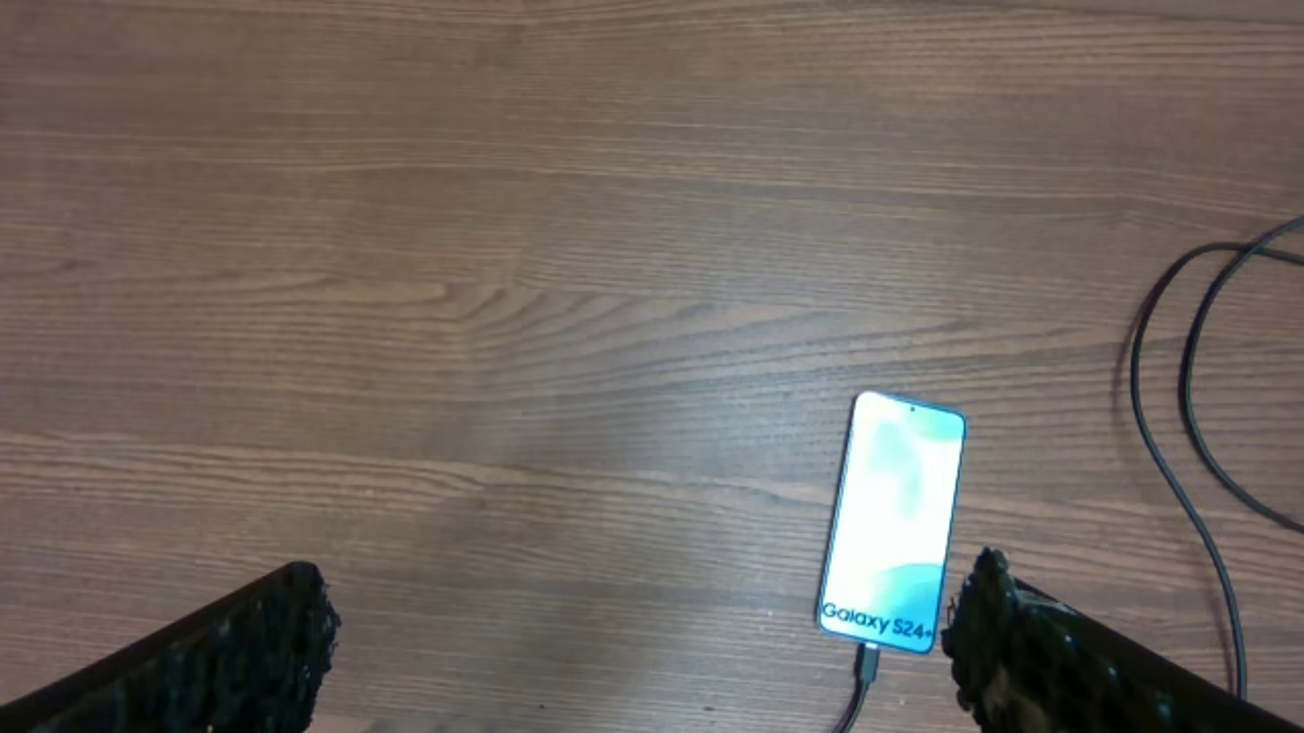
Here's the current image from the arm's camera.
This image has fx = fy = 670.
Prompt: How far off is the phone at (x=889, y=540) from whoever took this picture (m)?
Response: 0.428 m

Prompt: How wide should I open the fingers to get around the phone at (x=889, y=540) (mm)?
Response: 75 mm

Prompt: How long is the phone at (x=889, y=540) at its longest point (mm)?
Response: 158 mm

